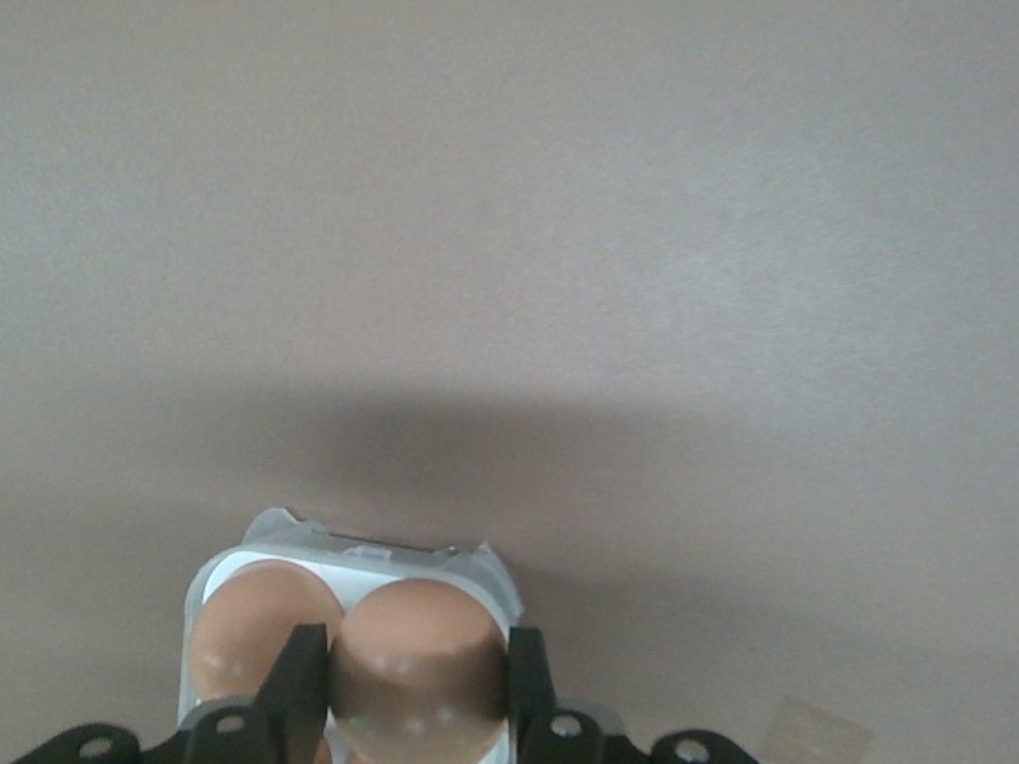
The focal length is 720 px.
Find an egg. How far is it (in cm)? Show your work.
Pixel: (245, 624)
Endpoints: (188, 673), (319, 579)
Size in pixels = √((319 - 188)² + (673 - 579)²) = 161 px
Actual size ≈ 4.3 cm
Distance = focal length × actual size / size in pixels = 720 × 4.3 / 161 = 19.2 cm
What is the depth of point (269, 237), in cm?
24.3
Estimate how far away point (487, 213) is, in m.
0.23
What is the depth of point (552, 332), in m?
0.23
